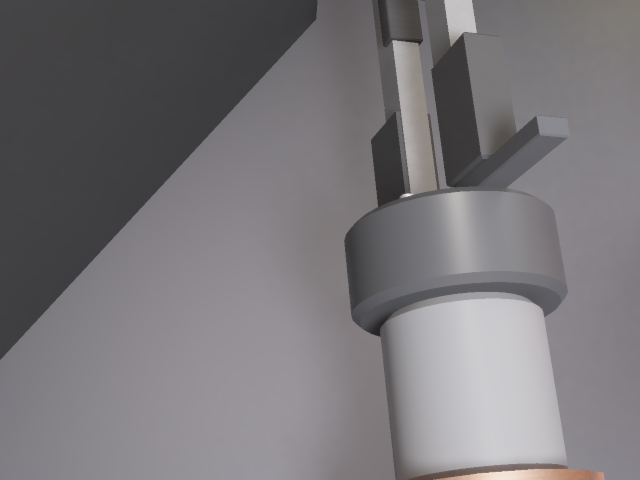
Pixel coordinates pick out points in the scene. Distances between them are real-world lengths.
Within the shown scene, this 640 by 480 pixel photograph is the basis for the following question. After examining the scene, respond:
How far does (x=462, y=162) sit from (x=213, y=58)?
119 mm

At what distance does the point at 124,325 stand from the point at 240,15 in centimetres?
12.0

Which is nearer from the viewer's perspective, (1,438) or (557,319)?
(1,438)

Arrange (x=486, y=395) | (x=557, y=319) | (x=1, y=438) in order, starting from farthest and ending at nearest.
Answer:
(x=557, y=319)
(x=1, y=438)
(x=486, y=395)

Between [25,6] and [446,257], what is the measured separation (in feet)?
0.431

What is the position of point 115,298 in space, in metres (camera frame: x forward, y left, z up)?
(0.391, 0.075, -0.021)

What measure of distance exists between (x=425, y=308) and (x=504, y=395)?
33 mm

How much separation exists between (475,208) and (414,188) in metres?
0.052

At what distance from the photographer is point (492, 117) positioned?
12.27 inches

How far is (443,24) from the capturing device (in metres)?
0.336

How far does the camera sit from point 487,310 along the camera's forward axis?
0.303 m

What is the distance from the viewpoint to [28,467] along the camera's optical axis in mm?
359

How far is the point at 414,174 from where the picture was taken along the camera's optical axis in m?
0.356

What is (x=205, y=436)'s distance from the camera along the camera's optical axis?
0.367 m

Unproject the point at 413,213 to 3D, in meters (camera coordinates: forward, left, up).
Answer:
(0.307, -0.027, 0.008)

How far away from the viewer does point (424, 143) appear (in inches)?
14.26

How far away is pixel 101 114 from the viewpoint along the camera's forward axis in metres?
0.342

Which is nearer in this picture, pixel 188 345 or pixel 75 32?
pixel 75 32

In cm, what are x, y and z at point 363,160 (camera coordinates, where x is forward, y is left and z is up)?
(42.8, -1.7, 3.2)

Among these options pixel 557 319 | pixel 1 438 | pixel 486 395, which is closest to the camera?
pixel 486 395

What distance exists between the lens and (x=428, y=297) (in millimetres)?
308

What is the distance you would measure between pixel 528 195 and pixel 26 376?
7.28 inches
